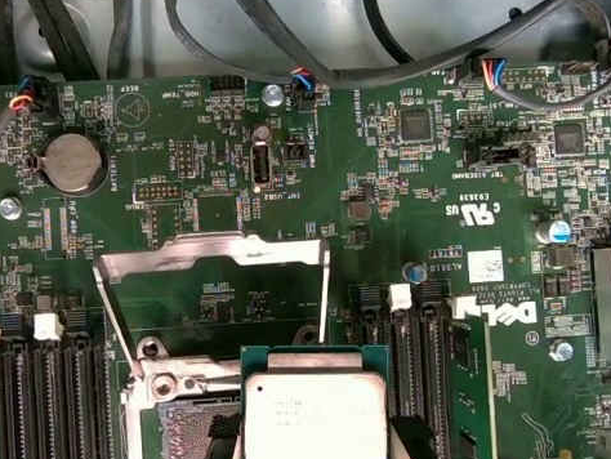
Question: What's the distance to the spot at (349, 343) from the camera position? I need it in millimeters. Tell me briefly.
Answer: The spot at (349, 343) appears at a camera distance of 183 millimeters.

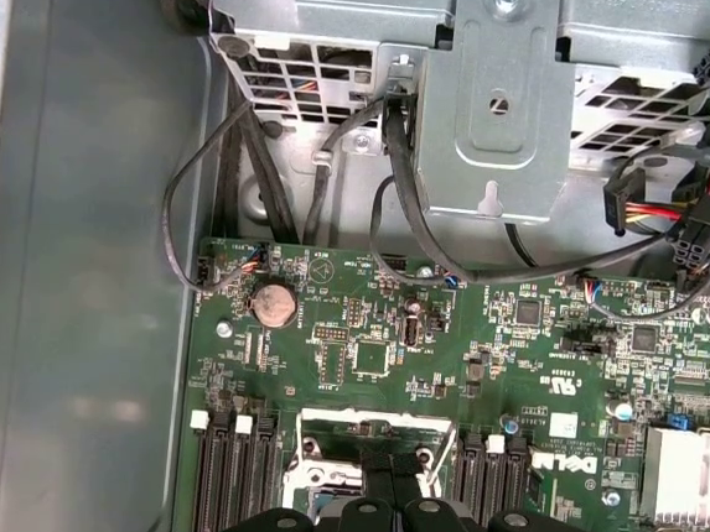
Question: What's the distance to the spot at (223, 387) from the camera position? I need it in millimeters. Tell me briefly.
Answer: The spot at (223, 387) appears at a camera distance of 237 millimeters.

